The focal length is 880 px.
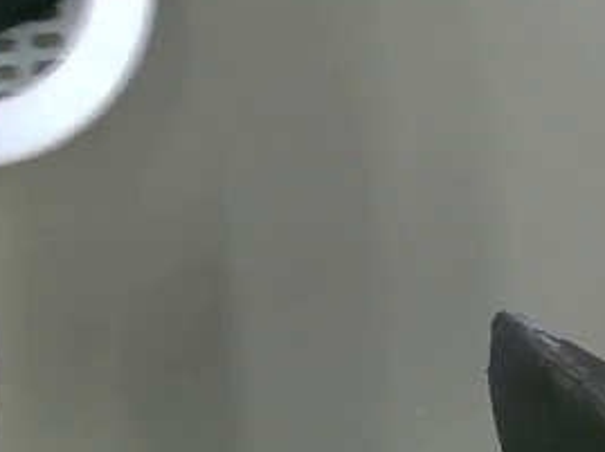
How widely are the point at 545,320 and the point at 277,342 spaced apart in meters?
0.081

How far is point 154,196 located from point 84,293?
0.126 ft

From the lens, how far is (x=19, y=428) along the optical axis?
27.1 cm

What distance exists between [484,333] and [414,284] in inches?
1.00

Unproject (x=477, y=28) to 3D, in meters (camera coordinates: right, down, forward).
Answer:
(0.056, -0.064, 0.287)

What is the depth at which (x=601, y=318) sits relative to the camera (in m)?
0.270

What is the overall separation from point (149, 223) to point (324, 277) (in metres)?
0.059

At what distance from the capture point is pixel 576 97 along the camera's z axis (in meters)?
0.282

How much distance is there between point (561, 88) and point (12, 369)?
0.641 ft

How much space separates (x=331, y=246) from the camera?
27.7cm

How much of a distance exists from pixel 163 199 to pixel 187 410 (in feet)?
0.222

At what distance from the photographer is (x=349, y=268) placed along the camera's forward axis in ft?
0.905

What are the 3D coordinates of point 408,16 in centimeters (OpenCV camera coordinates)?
(3.4, -6.8, 28.9)

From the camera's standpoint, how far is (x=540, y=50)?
28.5cm

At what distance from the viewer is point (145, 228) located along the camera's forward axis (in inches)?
11.06

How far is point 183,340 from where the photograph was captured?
0.274 metres

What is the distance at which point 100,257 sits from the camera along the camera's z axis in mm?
280

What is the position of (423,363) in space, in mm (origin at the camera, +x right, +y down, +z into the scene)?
(36, 42, 270)
